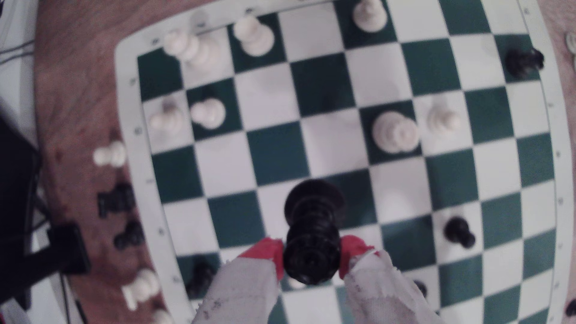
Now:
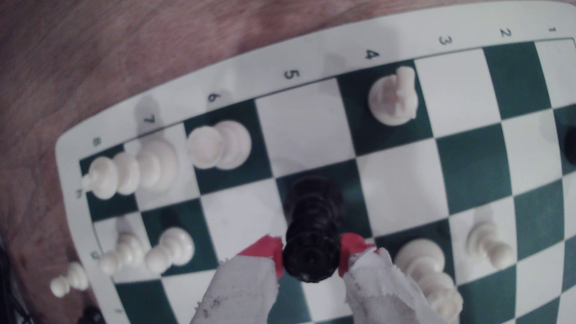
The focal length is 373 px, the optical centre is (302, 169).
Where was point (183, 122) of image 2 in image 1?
[226, 27]
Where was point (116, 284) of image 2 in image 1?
[152, 155]
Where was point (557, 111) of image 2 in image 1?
[497, 37]
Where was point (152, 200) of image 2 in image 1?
[196, 80]
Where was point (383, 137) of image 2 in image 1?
[363, 39]
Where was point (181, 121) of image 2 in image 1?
[224, 25]
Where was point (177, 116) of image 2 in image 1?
[222, 22]
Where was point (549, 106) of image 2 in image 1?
[490, 32]
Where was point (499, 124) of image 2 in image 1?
[447, 38]
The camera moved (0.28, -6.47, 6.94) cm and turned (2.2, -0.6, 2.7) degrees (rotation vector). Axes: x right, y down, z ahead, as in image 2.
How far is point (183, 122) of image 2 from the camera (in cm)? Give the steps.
Match in image 1: (226, 27)
Lens distortion: too large to triangulate
Depth by eye ≈ 16.9 cm
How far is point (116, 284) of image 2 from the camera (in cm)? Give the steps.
Match in image 1: (152, 155)
Lens distortion: too large to triangulate
Depth by eye ≈ 18.2 cm
